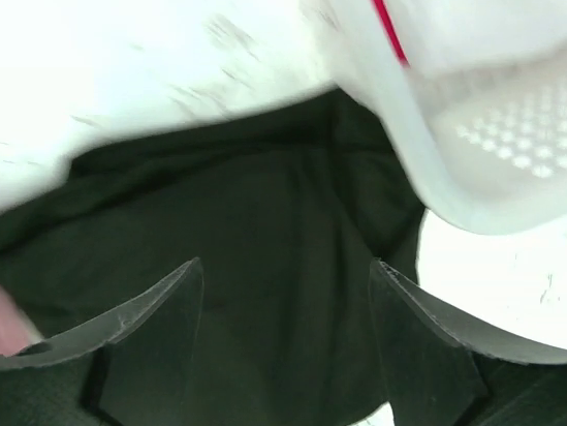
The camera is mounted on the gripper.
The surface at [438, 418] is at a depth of 3.2 in.
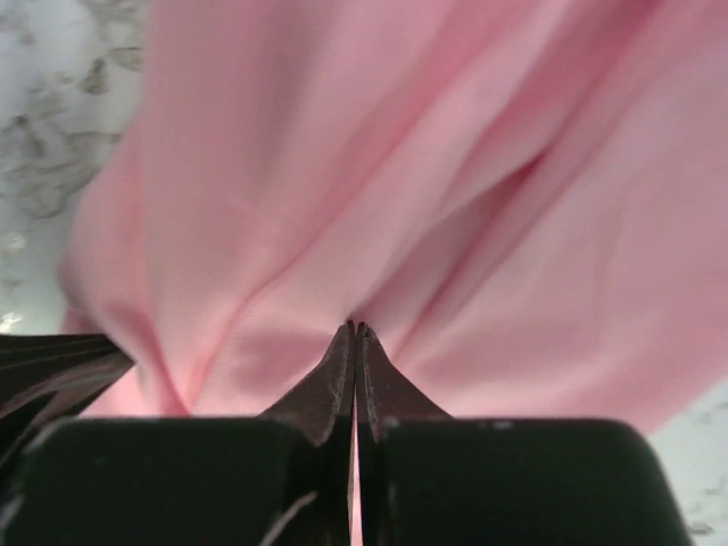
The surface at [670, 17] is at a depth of 4.2 in.
